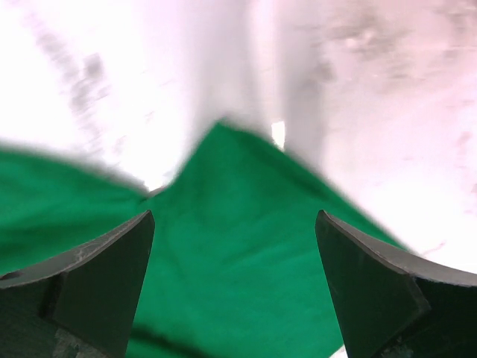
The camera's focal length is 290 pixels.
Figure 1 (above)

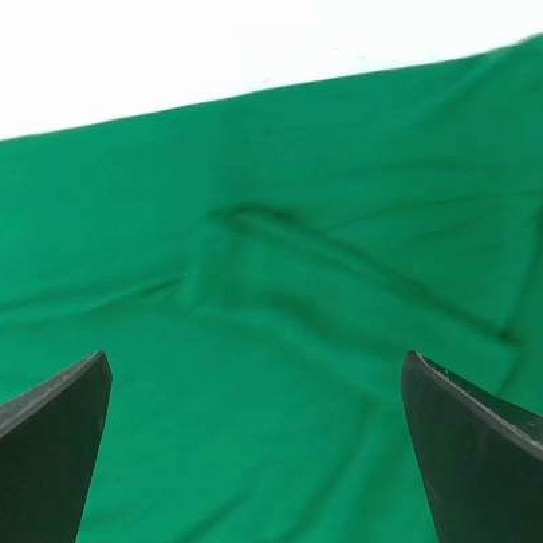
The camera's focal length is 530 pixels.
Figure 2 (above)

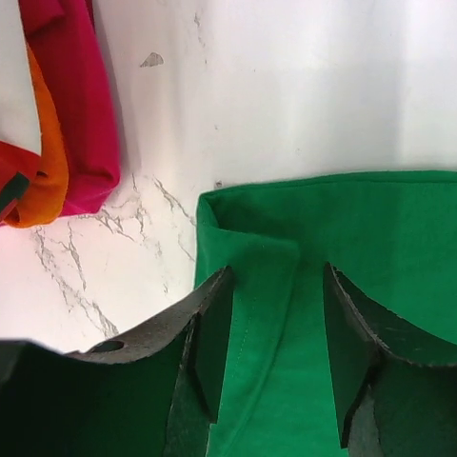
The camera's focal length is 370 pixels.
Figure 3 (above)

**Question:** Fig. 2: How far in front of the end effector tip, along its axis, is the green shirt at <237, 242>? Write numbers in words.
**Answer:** Fourteen centimetres.

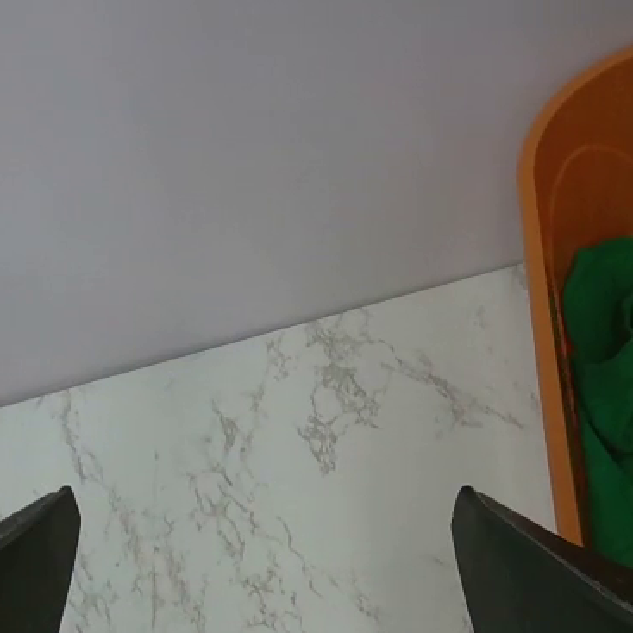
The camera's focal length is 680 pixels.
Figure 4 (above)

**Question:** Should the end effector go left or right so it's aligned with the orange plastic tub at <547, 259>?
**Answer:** Right.

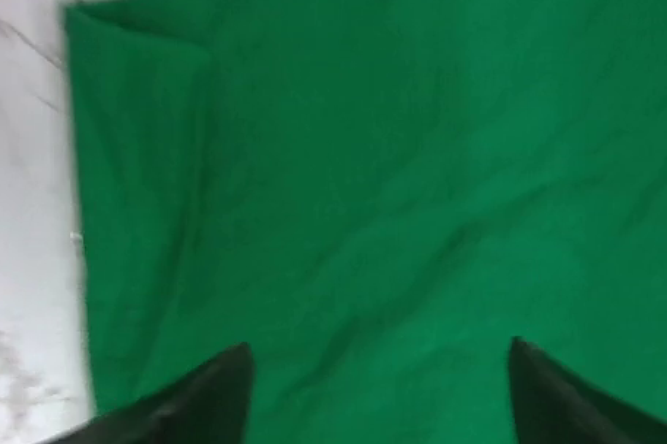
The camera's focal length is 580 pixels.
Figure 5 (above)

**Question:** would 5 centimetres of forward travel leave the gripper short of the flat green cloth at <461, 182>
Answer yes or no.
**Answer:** Yes.

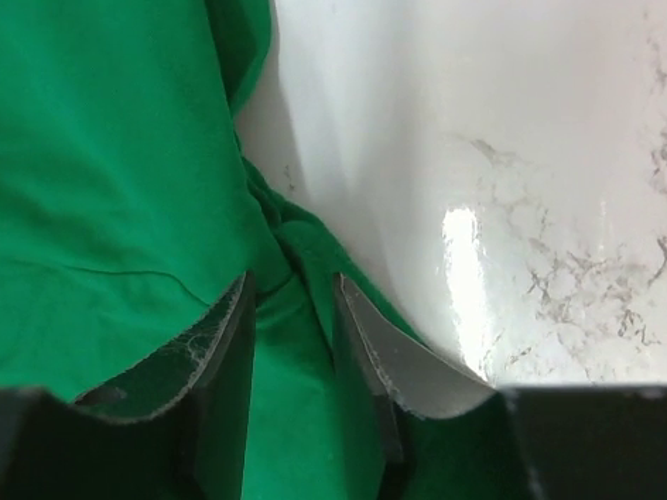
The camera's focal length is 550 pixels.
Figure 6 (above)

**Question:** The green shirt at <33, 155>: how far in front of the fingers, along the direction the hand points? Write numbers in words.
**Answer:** Five centimetres.

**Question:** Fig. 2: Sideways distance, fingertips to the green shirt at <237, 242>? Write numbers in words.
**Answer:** One centimetre to the left.

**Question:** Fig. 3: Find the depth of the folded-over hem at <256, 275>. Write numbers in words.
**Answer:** Sixteen centimetres.

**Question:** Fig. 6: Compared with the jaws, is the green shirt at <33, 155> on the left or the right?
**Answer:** Left.

